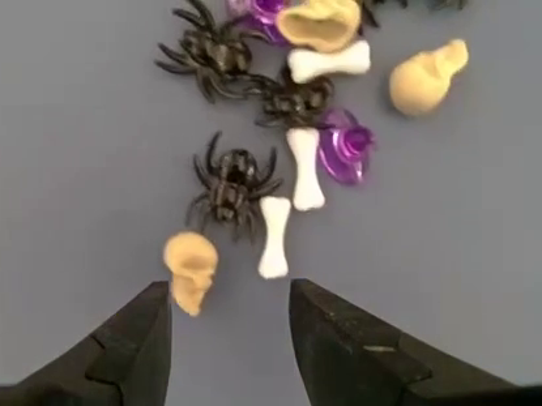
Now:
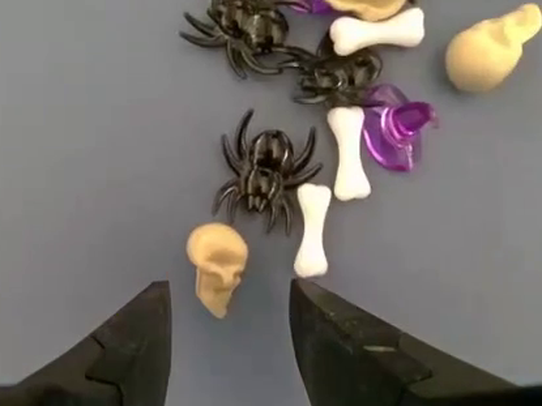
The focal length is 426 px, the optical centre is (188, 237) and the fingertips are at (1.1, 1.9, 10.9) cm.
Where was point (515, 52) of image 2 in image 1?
[444, 83]
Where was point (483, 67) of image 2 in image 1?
[419, 94]
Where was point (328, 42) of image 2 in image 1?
[287, 71]
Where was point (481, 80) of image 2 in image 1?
[418, 105]
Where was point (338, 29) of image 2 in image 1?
[295, 60]
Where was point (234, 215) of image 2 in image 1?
[205, 224]
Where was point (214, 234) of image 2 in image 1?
[187, 242]
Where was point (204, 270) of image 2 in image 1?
[179, 274]
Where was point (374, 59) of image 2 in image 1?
[327, 85]
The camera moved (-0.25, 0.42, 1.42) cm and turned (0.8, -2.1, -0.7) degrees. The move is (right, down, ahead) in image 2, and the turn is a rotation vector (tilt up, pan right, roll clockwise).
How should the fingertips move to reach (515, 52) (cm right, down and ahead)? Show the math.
Match in image 1: (444, 83)
Lens distortion: small
Without the rotation = (444, 83) rotated by (-0.8, 2.1, 0.7) degrees = (466, 89)
Disparity in x = 466 − 515 = -49 px
Pixels from centre = 466 − 188 = 278 px
Depth = (focal length × move right − pixels from centre × move ahead) ÷ disparity = (426 × (-0.25) − 278 × 1.42) ÷ (-49) = (-106.5 − 394.76) ÷ (-49) = -501.26 ÷ (-49) = 10.2 cm
Right of the camera = (x − centre x) × depth ÷ focal length = (515 − 188) × 10.2 ÷ 426 = 7.8 cm
Down from the camera = (y − centre y) × depth ÷ focal length = (52 − 237) × 10.2 ÷ 426 = -4.4 cm
From the fingertips = (right, down, depth) − fingertips = (7.8, -4.4, 10.2) − (1.1, 1.9, 10.9) = (6.7, -6.3, -0.7) cm
Is that point where the fingertips would close? no
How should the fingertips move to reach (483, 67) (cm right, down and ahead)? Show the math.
Match in image 1: (419, 94)
Lens distortion: small
Without the rotation = (419, 94) rotated by (-0.8, 2.1, 0.7) degrees = (440, 101)
Disparity in x = 440 − 483 = -43 px
Pixels from centre = 440 − 188 = 252 px
Depth = (focal length × move right − pixels from centre × move ahead) ÷ disparity = (426 × (-0.25) − 252 × 1.42) ÷ (-43) = (-106.5 − 357.84) ÷ (-43) = -464.34 ÷ (-43) = 10.8 cm
Right of the camera ≈ 7.6 cm
Down from the camera ≈ -4.4 cm
From the fingertips = (right, down, depth) − fingertips = (7.6, -4.4, 10.8) − (1.1, 1.9, 10.9) = (6.5, -6.3, -0.1) cm
Is that point where the fingertips would close? no
